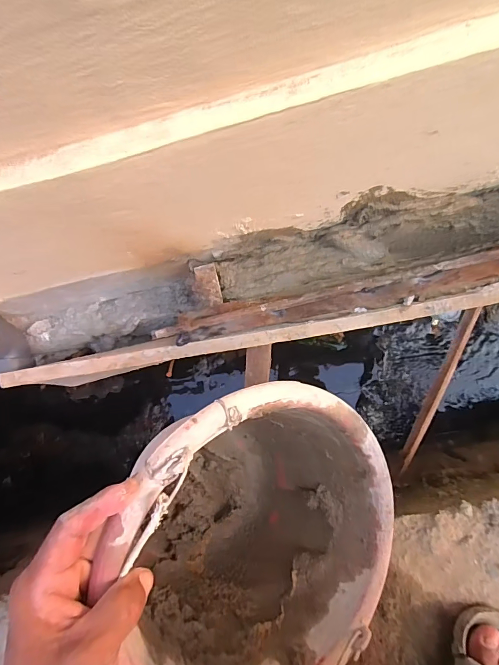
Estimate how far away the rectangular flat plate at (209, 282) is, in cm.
42.8
